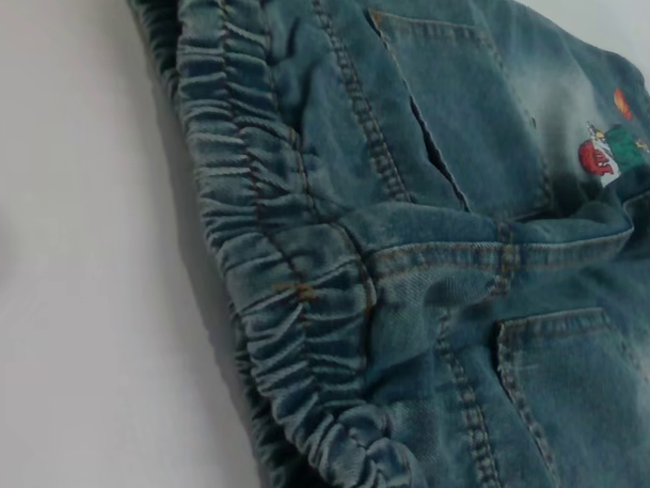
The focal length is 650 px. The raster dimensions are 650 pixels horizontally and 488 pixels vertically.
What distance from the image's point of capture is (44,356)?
0.167 metres

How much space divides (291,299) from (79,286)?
61 millimetres

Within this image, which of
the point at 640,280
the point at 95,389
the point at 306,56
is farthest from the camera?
the point at 640,280

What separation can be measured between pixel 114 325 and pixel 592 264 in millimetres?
237

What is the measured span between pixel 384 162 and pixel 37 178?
13.3 cm

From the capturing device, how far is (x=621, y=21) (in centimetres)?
59.2

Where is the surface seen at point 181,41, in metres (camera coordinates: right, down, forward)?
(-0.046, -0.066, 0.212)

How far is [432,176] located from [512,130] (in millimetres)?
100

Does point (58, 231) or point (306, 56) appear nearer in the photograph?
point (58, 231)

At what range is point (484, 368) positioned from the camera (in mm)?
269

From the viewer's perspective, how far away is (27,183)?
0.181 meters

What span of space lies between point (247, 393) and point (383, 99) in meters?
0.142

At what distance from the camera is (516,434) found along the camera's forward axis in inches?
10.48

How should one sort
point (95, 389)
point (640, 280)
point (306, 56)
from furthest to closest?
point (640, 280)
point (306, 56)
point (95, 389)

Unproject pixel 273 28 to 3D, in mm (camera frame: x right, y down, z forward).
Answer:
(-19, -78, 238)

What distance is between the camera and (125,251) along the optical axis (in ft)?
0.630

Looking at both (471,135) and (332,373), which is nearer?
(332,373)

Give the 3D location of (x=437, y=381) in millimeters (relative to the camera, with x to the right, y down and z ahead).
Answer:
(42, 52, 245)

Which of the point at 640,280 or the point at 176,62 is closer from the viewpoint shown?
the point at 176,62

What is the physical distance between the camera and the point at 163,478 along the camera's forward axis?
174 mm

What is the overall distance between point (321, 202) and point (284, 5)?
0.085 metres

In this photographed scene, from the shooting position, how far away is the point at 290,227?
0.684 ft

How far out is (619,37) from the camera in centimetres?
56.9
